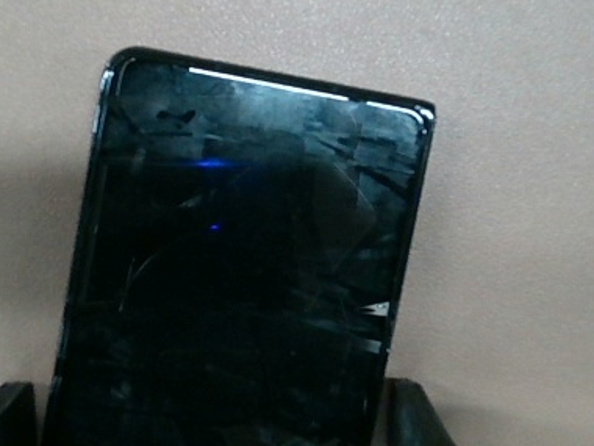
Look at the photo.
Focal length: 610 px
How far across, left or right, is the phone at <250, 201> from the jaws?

Right by 11 millimetres

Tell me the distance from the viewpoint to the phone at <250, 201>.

127 millimetres

